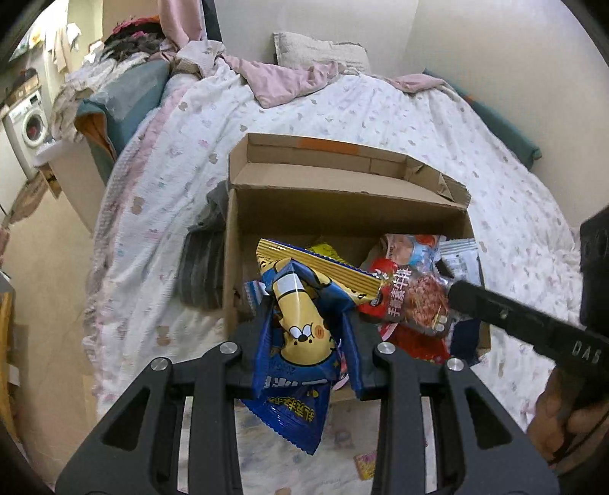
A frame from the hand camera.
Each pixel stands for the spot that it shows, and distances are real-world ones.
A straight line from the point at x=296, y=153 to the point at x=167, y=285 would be two hundred seventy-six millimetres long.
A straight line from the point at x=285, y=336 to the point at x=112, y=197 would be three hundred eighty-seven millimetres long.
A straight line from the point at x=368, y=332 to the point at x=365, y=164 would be three hundred fifty-five millimetres long.
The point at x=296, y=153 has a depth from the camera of three hundred fifty-eight millimetres.
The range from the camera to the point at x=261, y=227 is two hundred seventy-two millimetres.
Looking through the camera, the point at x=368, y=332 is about eighty-eight millimetres away.
